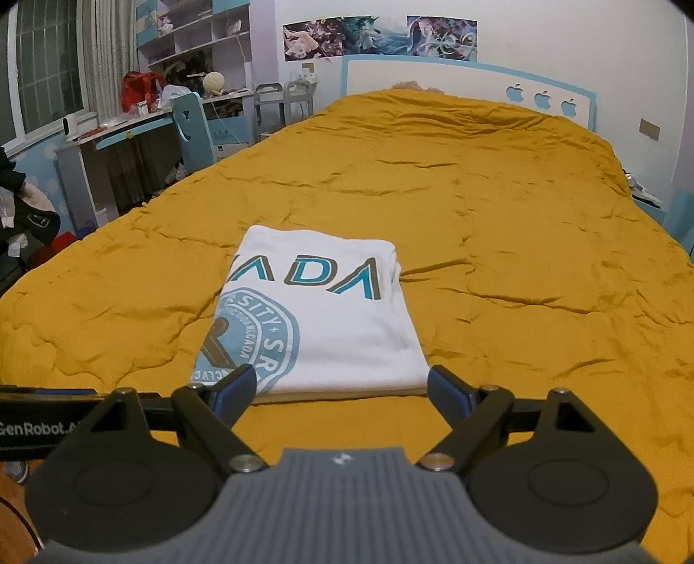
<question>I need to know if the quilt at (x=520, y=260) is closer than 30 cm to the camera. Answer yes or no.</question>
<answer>no</answer>
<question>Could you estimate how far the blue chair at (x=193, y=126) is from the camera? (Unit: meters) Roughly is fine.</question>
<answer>It's about 1.18 m away.</answer>
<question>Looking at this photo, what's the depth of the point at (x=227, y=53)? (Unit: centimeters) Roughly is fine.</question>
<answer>It's 183 cm away.</answer>
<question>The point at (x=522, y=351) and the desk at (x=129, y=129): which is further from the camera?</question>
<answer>The desk at (x=129, y=129) is the more distant one.</answer>
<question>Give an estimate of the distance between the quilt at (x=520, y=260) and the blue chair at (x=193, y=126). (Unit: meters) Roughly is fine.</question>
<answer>About 1.37 m apart.</answer>
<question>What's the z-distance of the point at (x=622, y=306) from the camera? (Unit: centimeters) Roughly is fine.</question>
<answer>Somewhere near 42 cm.</answer>
